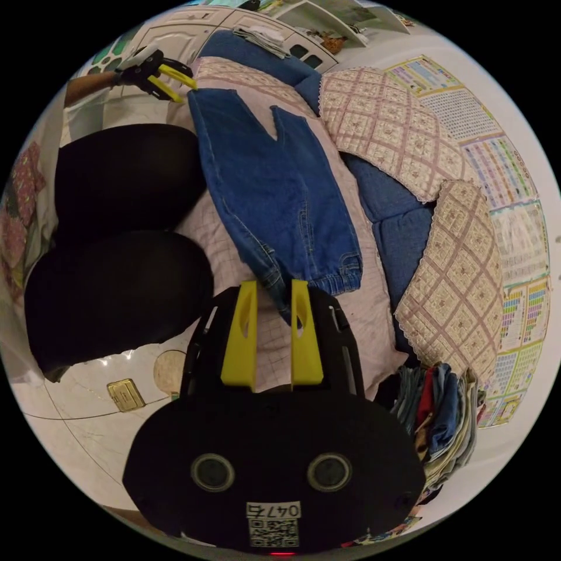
which one closer to camera, the spot at column 194, row 226 or the spot at column 416, row 298?
Options: the spot at column 194, row 226 | the spot at column 416, row 298
=> the spot at column 194, row 226
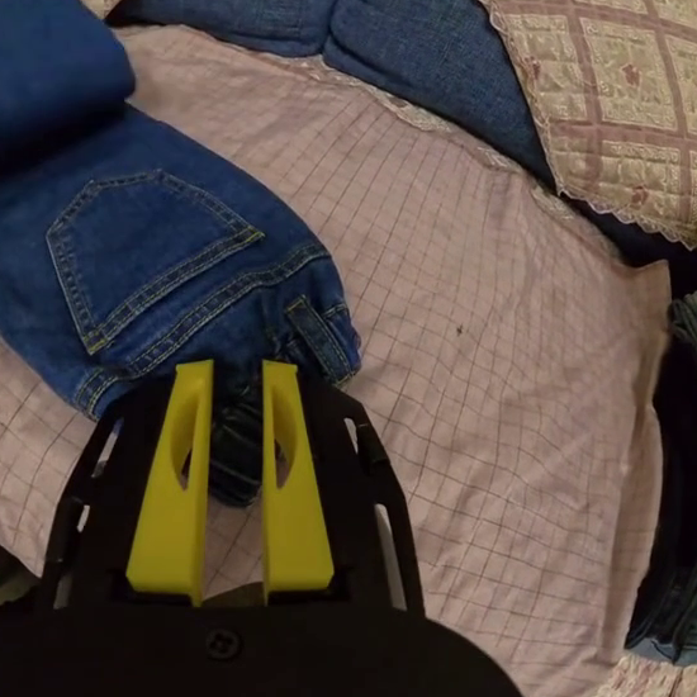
which one closer to camera, the spot at column 435, row 132 or the spot at column 475, row 428?
Options: the spot at column 475, row 428 | the spot at column 435, row 132
=> the spot at column 475, row 428
